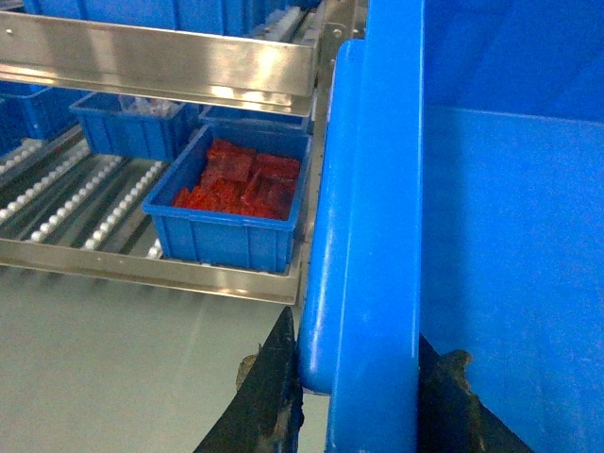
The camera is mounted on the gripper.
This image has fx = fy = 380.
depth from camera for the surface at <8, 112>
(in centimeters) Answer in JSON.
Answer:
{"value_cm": 117.2}
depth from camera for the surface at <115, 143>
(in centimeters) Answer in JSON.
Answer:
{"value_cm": 122.2}
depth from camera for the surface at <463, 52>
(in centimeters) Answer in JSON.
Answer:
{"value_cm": 24.0}
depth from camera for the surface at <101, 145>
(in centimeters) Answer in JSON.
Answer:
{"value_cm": 123.0}
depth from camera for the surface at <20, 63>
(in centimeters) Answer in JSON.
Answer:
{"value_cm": 58.6}
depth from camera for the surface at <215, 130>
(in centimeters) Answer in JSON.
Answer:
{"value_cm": 114.7}
